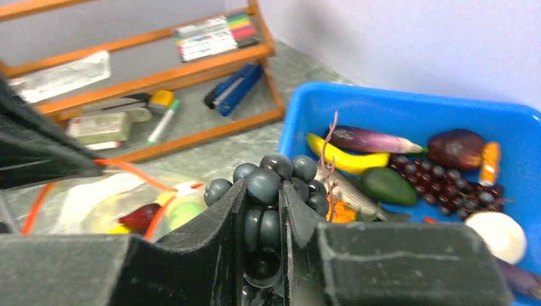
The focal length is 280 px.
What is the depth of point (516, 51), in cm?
38.9
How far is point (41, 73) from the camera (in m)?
0.499
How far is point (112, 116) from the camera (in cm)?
57.5
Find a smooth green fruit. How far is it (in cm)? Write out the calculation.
Position in the image: (384, 186)
Edge pixels: (363, 173), (414, 204)
Size in pixels = √((414 - 363)² + (204 - 173)²) = 60 px
True size ≈ 9.4 cm
Depth = focal length · true size / size in pixels = 280 · 9.4 / 60 = 43.9 cm
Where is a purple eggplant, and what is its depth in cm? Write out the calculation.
Position in the image: (357, 139)
Edge pixels: (331, 135), (422, 151)
Size in pixels = √((422 - 331)² + (151 - 135)²) = 92 px
True size ≈ 15.8 cm
Depth = focal length · true size / size in pixels = 280 · 15.8 / 92 = 48.1 cm
